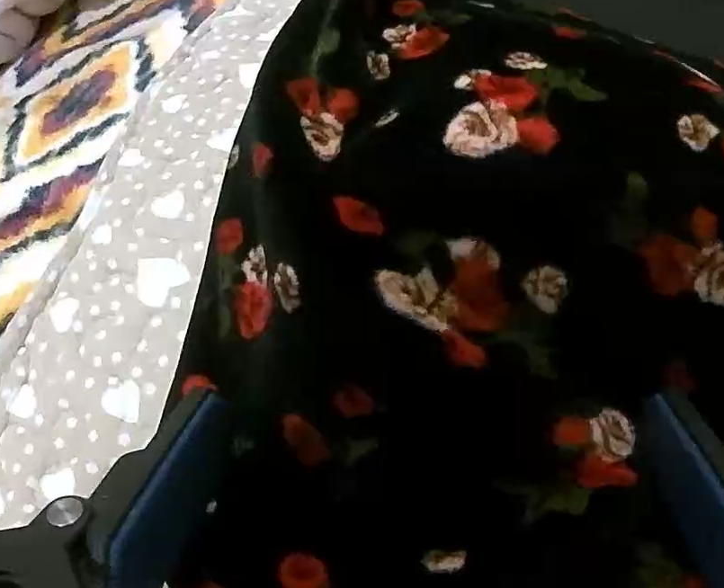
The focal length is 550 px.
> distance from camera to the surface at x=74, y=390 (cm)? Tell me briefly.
The surface at x=74, y=390 has a depth from the camera of 15.1cm.
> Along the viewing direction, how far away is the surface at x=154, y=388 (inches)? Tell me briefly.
In camera coordinates, the surface at x=154, y=388 has a depth of 5.9in.
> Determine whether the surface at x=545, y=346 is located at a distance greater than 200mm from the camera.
no
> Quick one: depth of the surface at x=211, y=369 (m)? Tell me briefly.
In this image, the depth of the surface at x=211, y=369 is roughly 0.119m.
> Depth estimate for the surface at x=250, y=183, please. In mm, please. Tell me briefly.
The depth of the surface at x=250, y=183 is 120mm.
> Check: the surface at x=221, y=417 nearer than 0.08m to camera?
no
